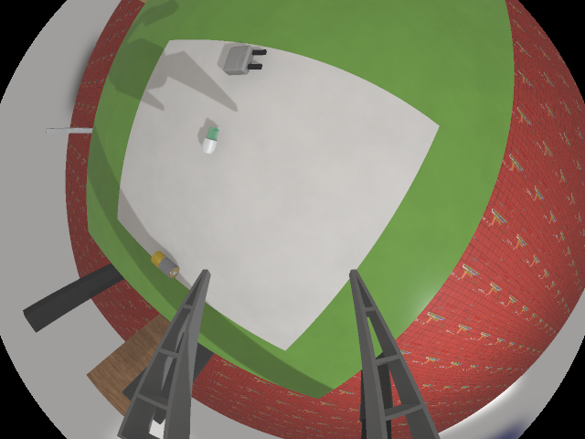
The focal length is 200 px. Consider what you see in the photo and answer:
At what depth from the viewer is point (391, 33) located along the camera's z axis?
0.138m

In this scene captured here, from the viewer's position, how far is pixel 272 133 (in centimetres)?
20.5

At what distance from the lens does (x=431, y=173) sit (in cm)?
17.4

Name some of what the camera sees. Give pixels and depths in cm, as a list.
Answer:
- battery (164, 264): 27.1 cm
- plug (210, 140): 20.9 cm
- charger (242, 60): 17.3 cm

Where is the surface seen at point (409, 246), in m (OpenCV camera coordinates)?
(0.137, 0.031, 0.198)

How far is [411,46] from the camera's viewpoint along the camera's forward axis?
0.137 meters

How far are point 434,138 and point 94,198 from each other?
0.737m

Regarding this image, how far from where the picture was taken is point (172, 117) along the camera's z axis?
0.755 feet

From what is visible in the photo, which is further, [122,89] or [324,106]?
[122,89]

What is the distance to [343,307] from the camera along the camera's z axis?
0.775 feet

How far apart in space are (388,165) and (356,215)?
6.4 centimetres

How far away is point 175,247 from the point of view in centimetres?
28.2

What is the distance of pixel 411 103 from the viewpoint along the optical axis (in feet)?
0.527

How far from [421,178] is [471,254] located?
3.654ft

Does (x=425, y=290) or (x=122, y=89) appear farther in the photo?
(x=122, y=89)

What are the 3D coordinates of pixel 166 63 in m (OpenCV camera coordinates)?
(-0.216, -0.268, 0.210)

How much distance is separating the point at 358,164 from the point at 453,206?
0.127 meters

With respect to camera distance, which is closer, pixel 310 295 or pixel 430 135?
pixel 430 135
